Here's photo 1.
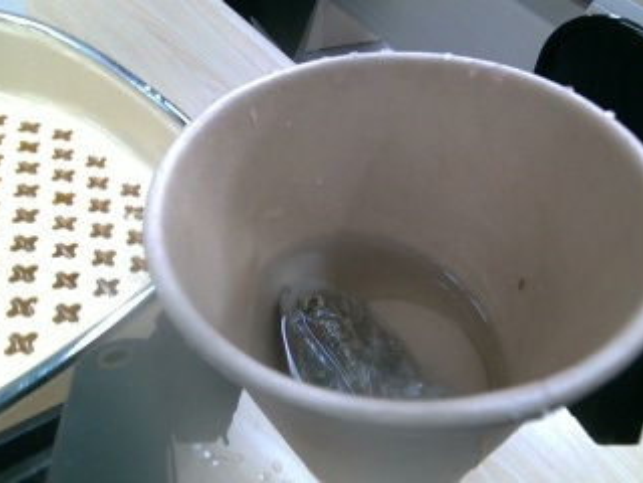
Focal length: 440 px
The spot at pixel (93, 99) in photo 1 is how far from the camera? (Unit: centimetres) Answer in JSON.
{"answer_cm": 16.8}

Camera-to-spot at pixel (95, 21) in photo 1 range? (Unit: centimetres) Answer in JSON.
{"answer_cm": 41.1}

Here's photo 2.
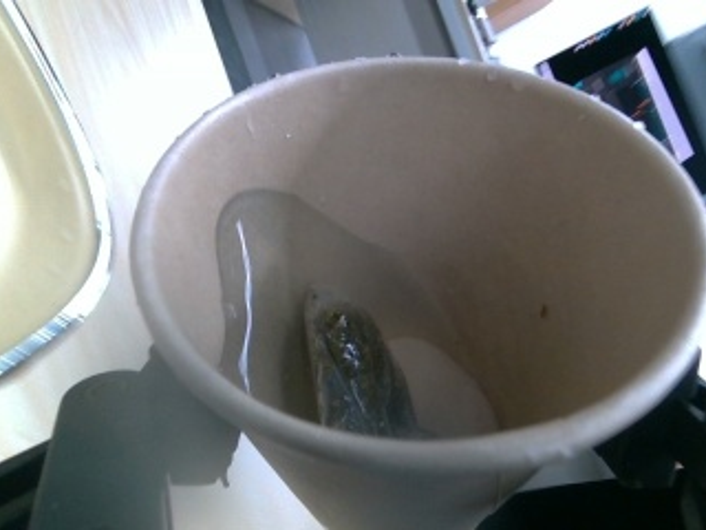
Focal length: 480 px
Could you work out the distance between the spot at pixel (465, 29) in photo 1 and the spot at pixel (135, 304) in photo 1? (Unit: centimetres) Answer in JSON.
{"answer_cm": 154.4}

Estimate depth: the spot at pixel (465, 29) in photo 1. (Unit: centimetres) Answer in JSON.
{"answer_cm": 139.6}

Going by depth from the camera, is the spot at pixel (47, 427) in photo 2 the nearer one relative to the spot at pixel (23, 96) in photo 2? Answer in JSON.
{"answer": false}

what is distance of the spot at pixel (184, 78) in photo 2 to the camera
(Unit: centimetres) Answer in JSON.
{"answer_cm": 37.9}

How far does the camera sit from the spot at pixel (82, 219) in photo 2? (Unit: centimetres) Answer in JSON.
{"answer_cm": 13.2}

